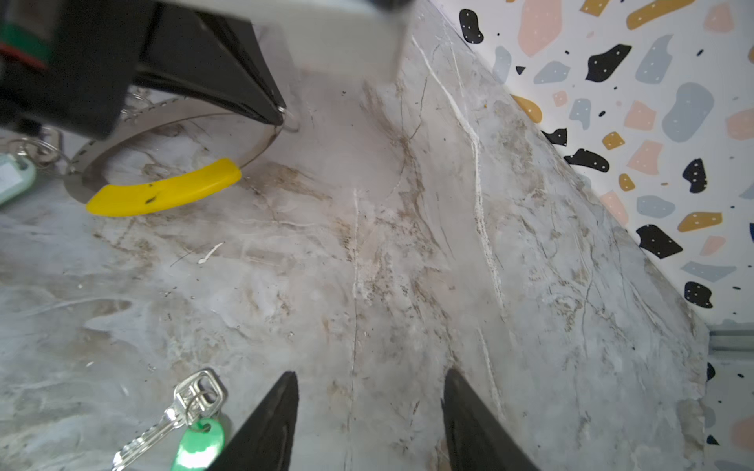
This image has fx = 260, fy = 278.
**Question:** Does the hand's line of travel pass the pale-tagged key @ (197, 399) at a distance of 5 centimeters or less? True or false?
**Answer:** false

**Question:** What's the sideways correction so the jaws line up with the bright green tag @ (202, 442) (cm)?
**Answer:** 9.0 centimeters left

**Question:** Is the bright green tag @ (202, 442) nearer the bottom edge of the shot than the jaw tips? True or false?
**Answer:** true

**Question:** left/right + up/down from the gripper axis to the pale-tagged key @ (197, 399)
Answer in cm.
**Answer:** 9.8 centimeters left, 6.1 centimeters down

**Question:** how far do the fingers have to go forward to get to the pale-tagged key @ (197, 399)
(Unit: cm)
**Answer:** 3.4 centimeters

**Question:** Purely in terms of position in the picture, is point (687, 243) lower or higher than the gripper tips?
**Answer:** higher

